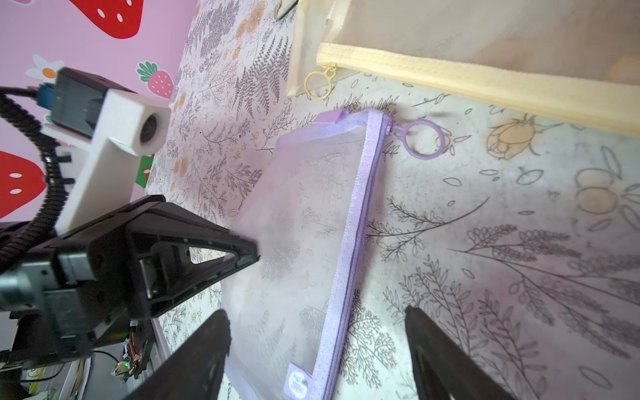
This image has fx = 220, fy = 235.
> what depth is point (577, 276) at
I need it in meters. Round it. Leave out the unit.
0.09
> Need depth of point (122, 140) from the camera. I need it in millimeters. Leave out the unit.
120
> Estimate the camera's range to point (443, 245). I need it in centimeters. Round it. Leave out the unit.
12
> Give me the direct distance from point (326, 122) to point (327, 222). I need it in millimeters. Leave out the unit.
79
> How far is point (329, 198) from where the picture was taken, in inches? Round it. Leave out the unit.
7
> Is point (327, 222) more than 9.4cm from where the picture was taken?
yes
